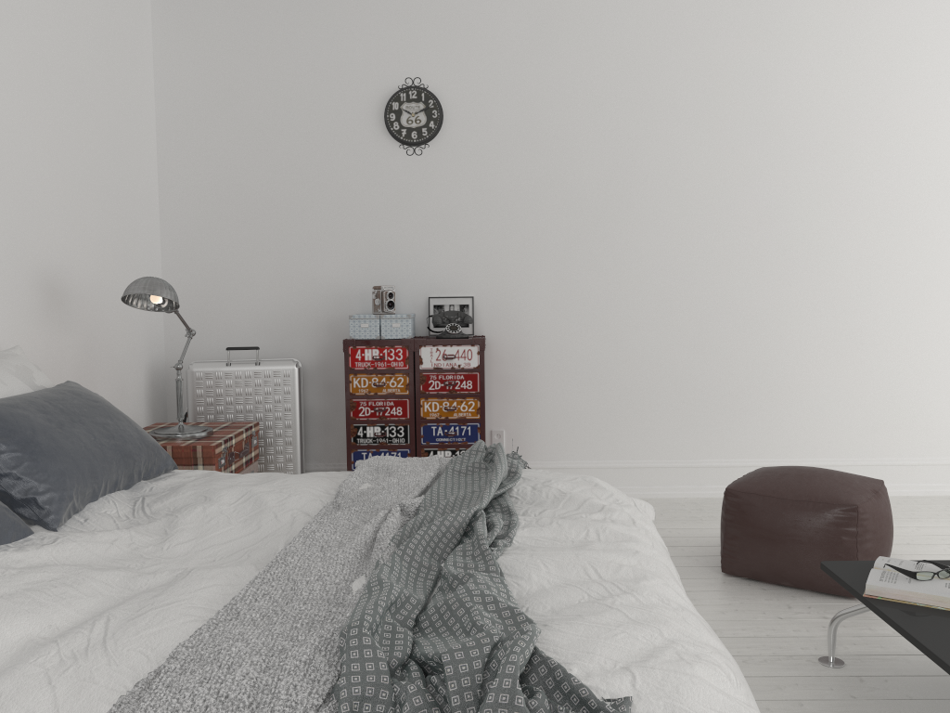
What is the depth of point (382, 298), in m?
4.432
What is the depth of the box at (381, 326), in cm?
449.8
